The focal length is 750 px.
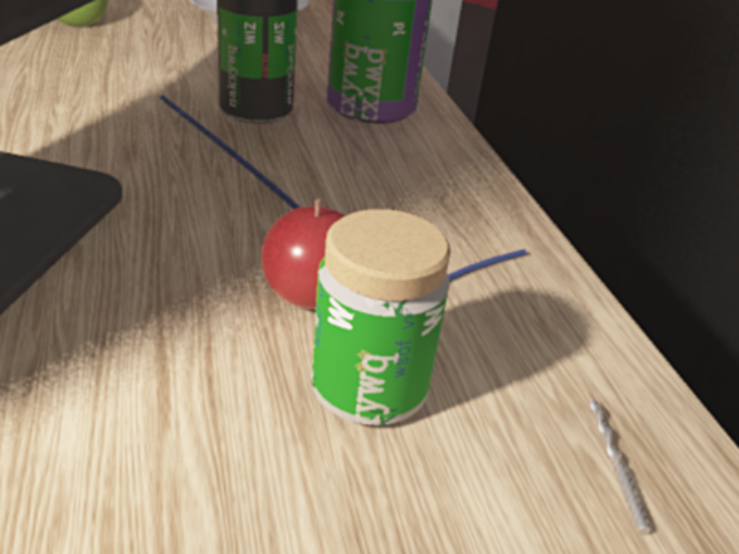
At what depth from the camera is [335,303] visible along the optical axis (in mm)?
336

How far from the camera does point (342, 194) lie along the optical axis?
1.847 feet

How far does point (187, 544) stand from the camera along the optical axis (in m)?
0.310

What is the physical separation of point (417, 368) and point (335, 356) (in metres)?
0.039

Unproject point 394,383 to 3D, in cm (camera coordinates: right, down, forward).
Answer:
(1.2, 5.0, 35.3)

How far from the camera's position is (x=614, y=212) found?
1.051 metres

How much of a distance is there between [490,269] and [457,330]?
0.240ft

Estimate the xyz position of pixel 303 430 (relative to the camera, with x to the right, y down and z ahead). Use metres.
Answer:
(-0.032, 0.076, 0.368)

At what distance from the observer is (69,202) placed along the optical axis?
1.635ft

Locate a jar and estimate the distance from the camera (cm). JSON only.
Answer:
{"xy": [378, 35], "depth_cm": 62.2}

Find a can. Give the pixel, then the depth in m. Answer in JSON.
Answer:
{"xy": [256, 38], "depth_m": 0.602}

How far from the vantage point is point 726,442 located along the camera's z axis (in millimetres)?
391

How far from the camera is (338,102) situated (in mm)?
670

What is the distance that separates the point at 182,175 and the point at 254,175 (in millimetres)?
53

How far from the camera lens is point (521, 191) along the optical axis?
0.595 meters
